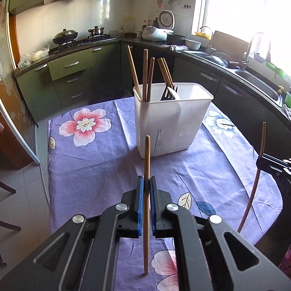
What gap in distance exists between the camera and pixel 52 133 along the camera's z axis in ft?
1.176

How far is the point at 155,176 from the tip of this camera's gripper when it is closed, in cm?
16.9

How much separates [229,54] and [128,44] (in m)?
1.025

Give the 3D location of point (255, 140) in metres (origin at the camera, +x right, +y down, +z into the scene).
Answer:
(0.659, -0.033, 0.631)

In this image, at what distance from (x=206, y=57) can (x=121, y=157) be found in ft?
3.449

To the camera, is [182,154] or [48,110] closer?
[182,154]

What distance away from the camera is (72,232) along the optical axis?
0.054 metres

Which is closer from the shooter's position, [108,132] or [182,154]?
[182,154]

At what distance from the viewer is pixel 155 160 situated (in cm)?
32.0

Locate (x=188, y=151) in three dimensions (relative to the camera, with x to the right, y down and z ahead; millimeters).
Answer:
(110, 15, 343)

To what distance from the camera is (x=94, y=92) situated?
1.610m

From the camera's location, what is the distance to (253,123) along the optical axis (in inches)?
23.82

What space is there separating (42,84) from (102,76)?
0.740m

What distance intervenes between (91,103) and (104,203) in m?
1.691

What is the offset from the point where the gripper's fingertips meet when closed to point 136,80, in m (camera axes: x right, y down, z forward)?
(-0.016, -0.148, 0.086)

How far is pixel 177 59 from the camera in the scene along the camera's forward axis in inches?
33.92

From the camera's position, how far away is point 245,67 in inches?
30.34

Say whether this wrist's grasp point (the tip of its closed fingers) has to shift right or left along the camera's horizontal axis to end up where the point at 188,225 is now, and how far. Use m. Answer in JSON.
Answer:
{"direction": "right", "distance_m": 0.022}

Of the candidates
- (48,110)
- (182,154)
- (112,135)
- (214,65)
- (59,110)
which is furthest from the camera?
(59,110)

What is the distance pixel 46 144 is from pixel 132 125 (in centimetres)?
132.3

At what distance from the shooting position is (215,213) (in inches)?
9.40

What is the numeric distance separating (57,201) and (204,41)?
5.447ft

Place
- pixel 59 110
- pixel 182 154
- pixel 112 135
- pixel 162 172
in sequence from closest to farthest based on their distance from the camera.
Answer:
pixel 162 172 < pixel 182 154 < pixel 112 135 < pixel 59 110

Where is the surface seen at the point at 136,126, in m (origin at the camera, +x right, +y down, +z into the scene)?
(-0.018, -0.038, 0.275)

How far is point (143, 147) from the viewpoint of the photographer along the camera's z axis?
0.285 metres

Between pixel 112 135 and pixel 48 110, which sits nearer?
pixel 112 135

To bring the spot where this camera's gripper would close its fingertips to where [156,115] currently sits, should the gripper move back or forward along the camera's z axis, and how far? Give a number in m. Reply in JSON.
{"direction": "forward", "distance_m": 0.090}
